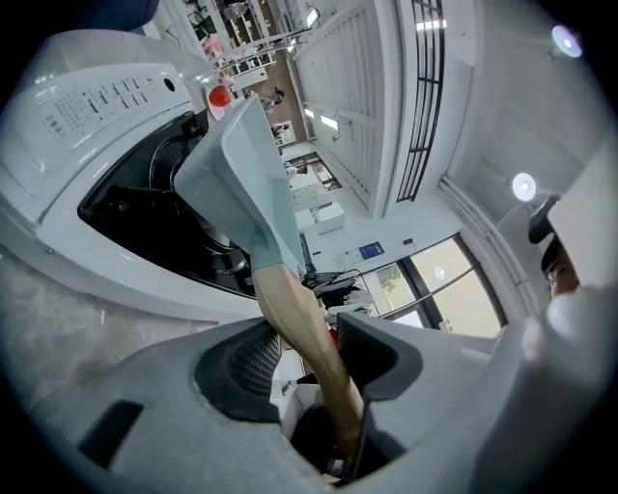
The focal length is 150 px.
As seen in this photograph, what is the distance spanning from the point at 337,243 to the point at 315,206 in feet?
2.966

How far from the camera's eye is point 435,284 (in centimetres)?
223.5

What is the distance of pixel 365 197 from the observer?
3.175m

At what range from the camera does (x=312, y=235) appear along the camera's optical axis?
296.1cm

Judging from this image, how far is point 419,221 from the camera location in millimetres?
2765

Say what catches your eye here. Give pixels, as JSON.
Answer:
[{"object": "pan", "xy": [240, 184]}, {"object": "handle", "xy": [298, 317]}]

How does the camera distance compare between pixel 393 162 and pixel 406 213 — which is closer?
pixel 393 162

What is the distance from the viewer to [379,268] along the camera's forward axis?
2599mm

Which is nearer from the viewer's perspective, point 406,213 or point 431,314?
point 431,314

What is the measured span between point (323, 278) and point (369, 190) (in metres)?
2.166

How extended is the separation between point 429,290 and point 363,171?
2.834m

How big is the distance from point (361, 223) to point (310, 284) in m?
1.689

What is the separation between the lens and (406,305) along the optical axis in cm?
221.2

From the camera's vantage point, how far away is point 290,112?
12.442 ft

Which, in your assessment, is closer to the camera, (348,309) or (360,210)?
(348,309)

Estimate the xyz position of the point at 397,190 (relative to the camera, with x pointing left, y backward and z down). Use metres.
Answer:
(-1.692, -2.459, -1.037)

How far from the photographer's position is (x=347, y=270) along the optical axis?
2604 millimetres

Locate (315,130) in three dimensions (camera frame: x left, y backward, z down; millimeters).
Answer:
(-210, -4279, -3933)
